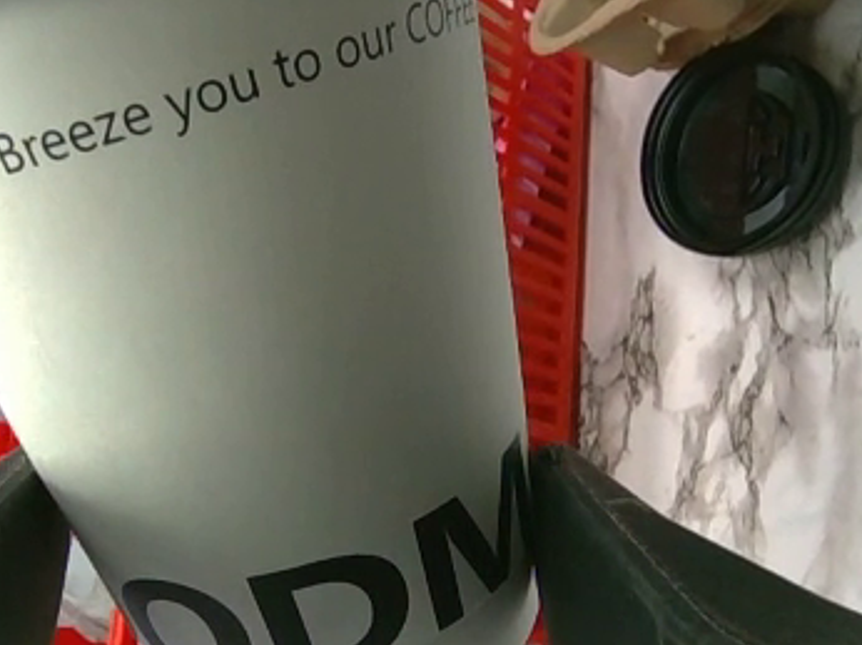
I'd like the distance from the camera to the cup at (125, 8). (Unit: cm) approx. 8.7 cm
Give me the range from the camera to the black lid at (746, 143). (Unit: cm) approx. 43.3 cm
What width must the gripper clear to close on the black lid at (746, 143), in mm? approx. 94 mm
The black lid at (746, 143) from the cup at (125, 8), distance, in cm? approx. 40.3 cm
